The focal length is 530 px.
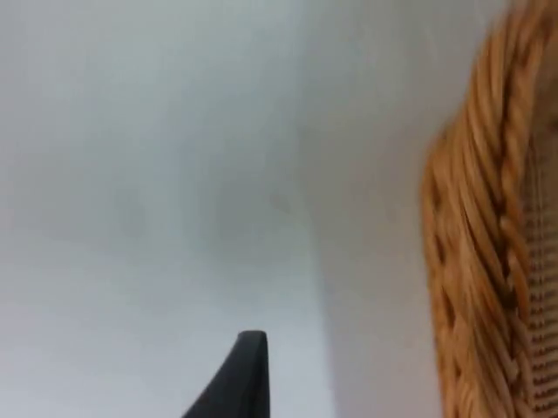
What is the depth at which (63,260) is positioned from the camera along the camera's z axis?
17.8cm

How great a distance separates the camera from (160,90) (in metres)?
0.181

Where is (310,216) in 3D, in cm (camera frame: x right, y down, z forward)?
(1.1, -0.1, 20.2)

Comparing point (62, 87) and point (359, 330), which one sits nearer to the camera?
point (62, 87)

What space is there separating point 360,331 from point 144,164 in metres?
0.102

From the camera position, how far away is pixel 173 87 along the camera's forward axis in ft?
0.598

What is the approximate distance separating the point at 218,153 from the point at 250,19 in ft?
0.157

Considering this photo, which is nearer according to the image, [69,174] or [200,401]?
[200,401]

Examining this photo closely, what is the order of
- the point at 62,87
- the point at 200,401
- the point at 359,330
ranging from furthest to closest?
1. the point at 359,330
2. the point at 62,87
3. the point at 200,401

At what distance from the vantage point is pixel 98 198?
17.9cm

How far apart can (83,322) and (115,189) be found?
0.046 m

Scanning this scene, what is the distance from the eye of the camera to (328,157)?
7.94 inches

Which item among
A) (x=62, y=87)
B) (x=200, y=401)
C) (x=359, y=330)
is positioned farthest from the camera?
(x=359, y=330)

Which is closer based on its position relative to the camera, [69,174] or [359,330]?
[69,174]

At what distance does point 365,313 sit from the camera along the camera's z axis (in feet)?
0.681

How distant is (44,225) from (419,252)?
0.453 feet

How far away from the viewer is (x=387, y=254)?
0.696 feet

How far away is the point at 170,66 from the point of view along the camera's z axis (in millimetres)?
181

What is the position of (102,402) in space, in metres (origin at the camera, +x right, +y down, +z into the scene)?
(-0.062, 0.064, 0.186)

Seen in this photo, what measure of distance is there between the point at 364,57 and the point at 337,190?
51 mm

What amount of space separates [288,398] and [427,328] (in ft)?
0.206

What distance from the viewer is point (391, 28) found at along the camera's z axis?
0.205 m

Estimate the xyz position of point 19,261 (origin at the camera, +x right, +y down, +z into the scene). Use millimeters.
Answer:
(-85, 14, 174)
